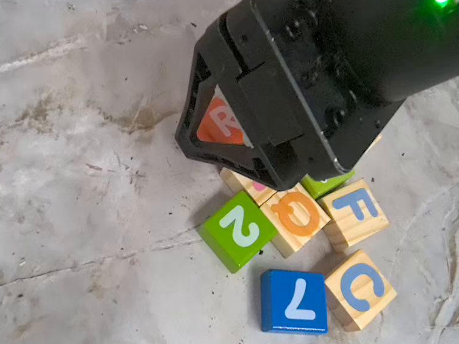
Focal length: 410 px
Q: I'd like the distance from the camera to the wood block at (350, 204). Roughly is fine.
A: 9 inches from the camera.
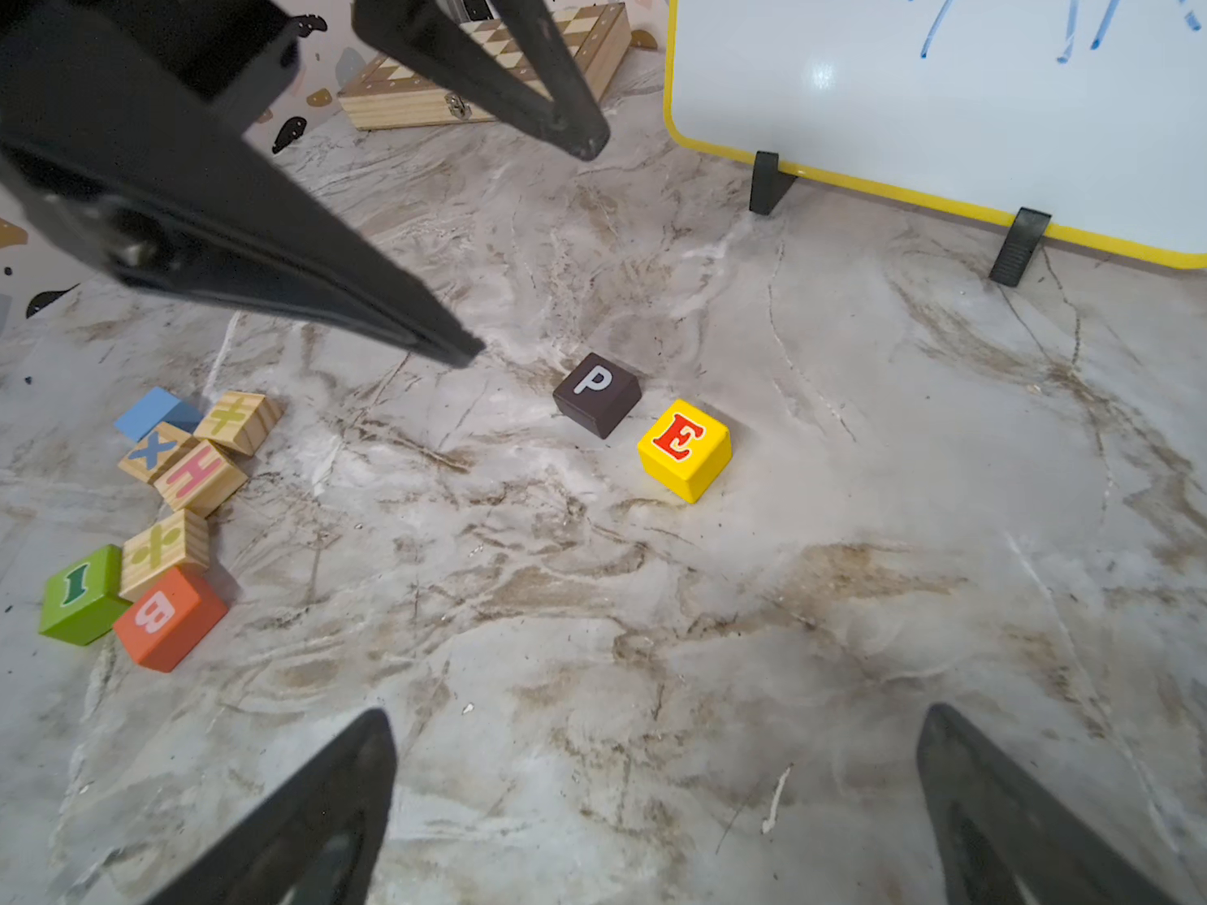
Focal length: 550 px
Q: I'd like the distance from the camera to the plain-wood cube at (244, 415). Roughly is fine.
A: 11 inches from the camera.
